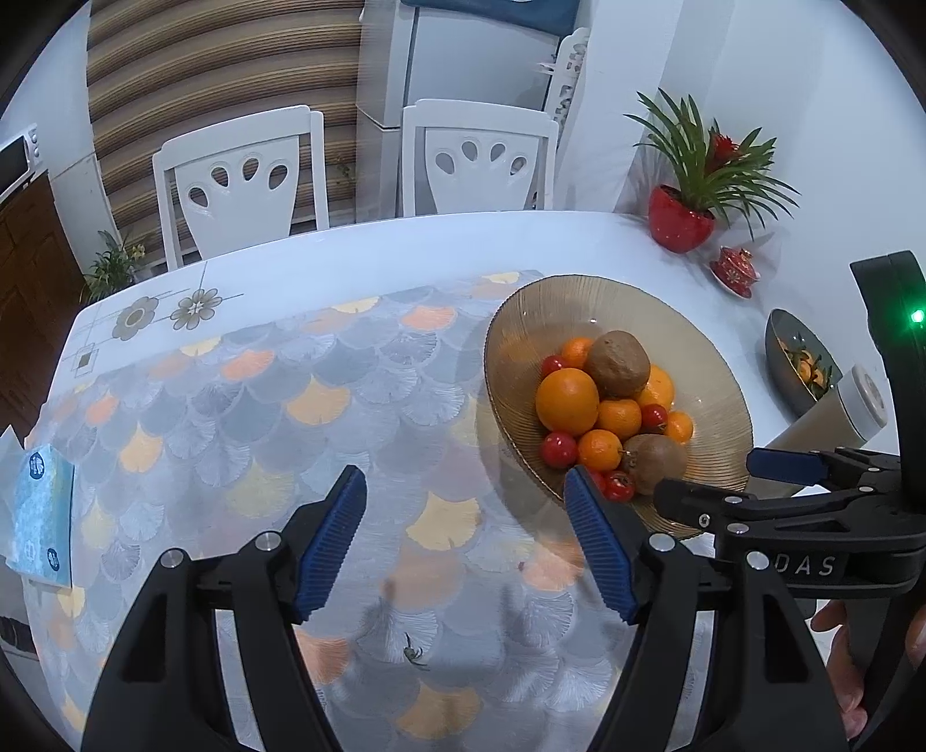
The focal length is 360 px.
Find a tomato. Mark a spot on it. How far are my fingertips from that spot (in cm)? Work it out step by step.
Where the fingertips would meet: at (462, 475), depth ~ 13.1 cm
Tomato: at (557, 450), depth ~ 27.0 cm
Forward = object depth - fingertip depth = 27.0 - 13.1 = 13.9 cm
Right of the fingertips ~ 7.4 cm
Down from the fingertips ~ 1.9 cm
Straight-line distance = sqrt(forward**2 + right**2 + down**2) = sqrt(13.9**2 + 7.4**2 + 1.9**2) = 15.9 cm
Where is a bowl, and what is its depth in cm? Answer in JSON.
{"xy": [554, 309], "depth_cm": 34.9}
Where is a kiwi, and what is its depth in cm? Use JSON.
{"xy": [651, 458], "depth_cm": 25.0}
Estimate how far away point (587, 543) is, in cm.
9.0
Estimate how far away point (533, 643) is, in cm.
20.1
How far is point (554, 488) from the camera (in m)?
0.260
